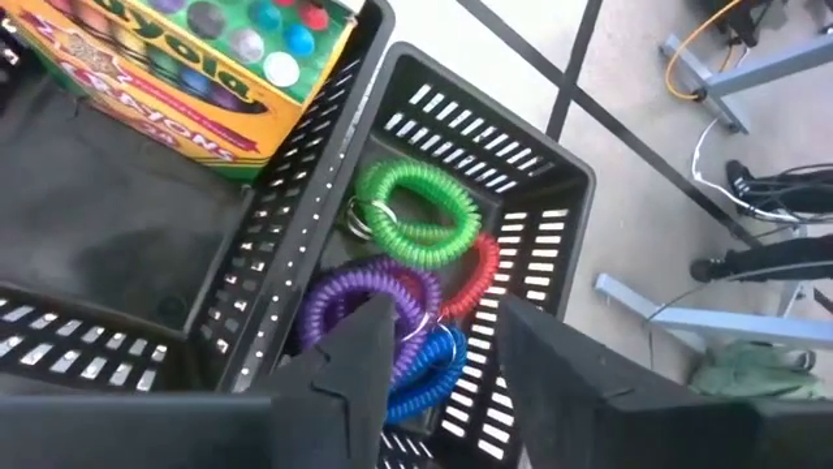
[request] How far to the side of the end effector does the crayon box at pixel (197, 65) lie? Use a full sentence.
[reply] In the left-right direction, the crayon box at pixel (197, 65) is displaced from the claw by 0.060 m to the left.
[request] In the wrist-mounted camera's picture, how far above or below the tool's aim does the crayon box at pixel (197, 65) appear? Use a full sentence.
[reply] Aligning the fingers with the crayon box at pixel (197, 65), as seen in the wrist camera, takes a vertical move of 0.059 m up.
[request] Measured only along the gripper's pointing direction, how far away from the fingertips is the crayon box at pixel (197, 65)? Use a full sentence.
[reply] Ignoring sideways offset, the crayon box at pixel (197, 65) is ahead of the fingertips along the tool axis by 0.006 m.
